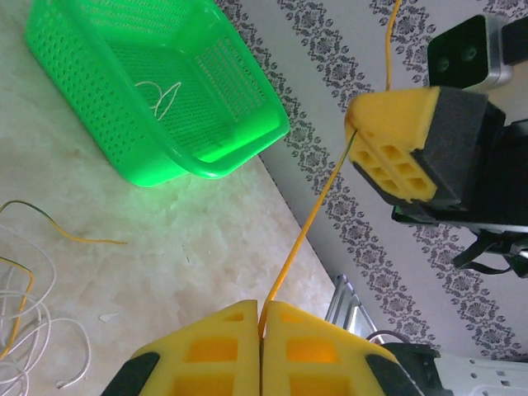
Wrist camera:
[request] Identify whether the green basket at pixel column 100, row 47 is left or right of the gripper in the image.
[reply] left
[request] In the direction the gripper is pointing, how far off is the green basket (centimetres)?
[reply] 20
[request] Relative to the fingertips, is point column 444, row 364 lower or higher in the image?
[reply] lower
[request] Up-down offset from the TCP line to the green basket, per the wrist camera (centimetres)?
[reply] up by 7
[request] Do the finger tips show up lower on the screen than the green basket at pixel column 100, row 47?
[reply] yes
